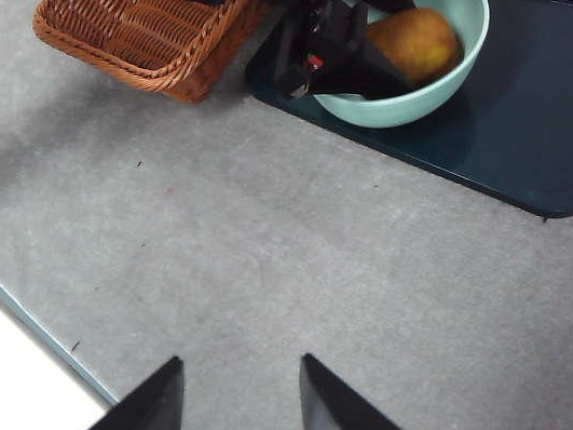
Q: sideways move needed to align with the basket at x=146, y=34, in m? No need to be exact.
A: left 0.09 meters
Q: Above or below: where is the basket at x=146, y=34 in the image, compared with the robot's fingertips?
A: above
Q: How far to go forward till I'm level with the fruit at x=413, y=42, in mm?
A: 234 millimeters
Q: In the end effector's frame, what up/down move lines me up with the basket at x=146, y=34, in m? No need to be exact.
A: up 0.10 meters
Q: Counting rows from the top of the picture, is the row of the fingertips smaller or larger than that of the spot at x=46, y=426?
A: smaller
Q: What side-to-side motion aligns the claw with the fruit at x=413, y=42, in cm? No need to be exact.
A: right 11 centimeters
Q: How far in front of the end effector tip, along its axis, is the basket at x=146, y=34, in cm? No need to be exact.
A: 40 centimeters
